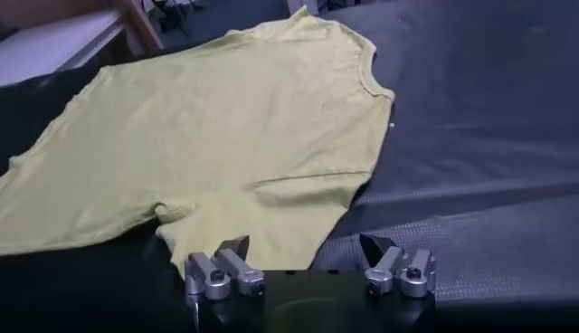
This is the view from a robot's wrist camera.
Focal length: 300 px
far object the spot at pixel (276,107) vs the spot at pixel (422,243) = spot at pixel (276,107)
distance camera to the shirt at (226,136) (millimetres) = 401
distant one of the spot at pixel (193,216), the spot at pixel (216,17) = spot at pixel (216,17)
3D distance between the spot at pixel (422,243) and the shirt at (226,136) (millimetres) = 272
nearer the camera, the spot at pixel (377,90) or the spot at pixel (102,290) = spot at pixel (102,290)
